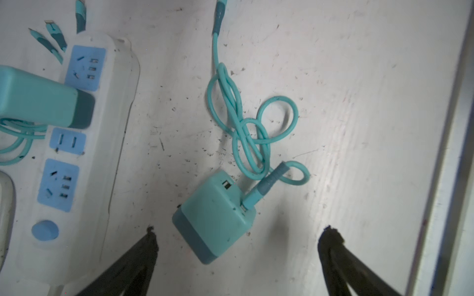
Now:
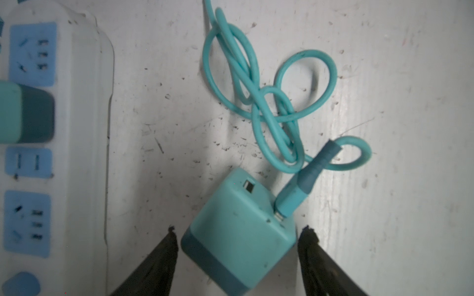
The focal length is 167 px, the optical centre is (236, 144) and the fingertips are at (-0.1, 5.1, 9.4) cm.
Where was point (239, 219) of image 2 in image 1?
[215, 204]
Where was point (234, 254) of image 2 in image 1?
[208, 229]
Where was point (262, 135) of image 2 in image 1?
[237, 149]
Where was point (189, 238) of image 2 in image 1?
[178, 212]
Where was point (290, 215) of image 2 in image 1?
[250, 208]
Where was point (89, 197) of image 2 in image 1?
[104, 174]
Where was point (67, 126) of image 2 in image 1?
[100, 120]
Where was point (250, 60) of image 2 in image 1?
[237, 101]
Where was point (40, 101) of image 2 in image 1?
[87, 101]
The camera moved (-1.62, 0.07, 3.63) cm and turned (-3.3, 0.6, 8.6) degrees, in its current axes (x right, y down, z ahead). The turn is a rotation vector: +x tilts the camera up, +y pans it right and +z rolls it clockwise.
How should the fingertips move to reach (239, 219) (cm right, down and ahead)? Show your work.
In image 1: (215, 204)
Lens distortion: small
With the camera's turn undone = (215, 204) rotated by (3.3, -0.6, -8.6) degrees = (222, 196)
Disparity in y = 196 − 219 = -23 px
Pixels from centre = 196 − 144 = 52 px
Depth = (focal length × move down − pixels from centre × move ahead) ÷ disparity = (167 × 0.07 − 52 × 3.63) ÷ (-23) = (11.69 − 188.76) ÷ (-23) = -177.07 ÷ (-23) = 7.7 cm
Right of the camera ≈ 0.1 cm
Down from the camera ≈ 3.2 cm
Offset = (right, down, depth) − fingertips = (0.1, 3.2, 7.7) − (-0.1, 5.1, 9.4) = (0.2, -1.9, -1.7) cm
Would closing now pinch that exact spot? no
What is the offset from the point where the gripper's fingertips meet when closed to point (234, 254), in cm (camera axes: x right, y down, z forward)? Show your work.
In image 1: (208, 229)
Lens distortion: small
With the camera's turn undone = (208, 229) rotated by (3.3, -0.6, -8.6) degrees = (219, 221)
Disparity in y = 221 − 254 = -33 px
Pixels from centre = 221 − 144 = 77 px
Depth = (focal length × move down − pixels from centre × move ahead) ÷ disparity = (167 × 0.07 − 77 × 3.63) ÷ (-33) = (11.69 − 279.51) ÷ (-33) = -267.82 ÷ (-33) = 8.1 cm
Right of the camera ≈ -0.1 cm
Down from the camera ≈ 5.0 cm
Offset = (right, down, depth) − fingertips = (-0.1, 5.0, 8.1) − (-0.1, 5.1, 9.4) = (0.0, -0.1, -1.3) cm
Would closing now pinch that exact spot? yes
